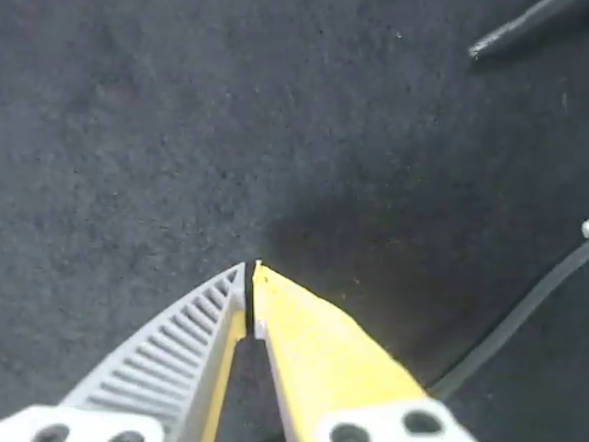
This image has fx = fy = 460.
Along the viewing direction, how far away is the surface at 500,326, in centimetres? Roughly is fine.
Around 14cm
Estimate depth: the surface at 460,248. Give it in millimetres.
Around 132mm
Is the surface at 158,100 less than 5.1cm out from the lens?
No
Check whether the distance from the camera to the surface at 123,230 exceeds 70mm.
Yes
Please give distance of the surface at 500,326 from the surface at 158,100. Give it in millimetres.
Around 117mm
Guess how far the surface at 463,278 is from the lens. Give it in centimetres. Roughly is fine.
Around 13cm
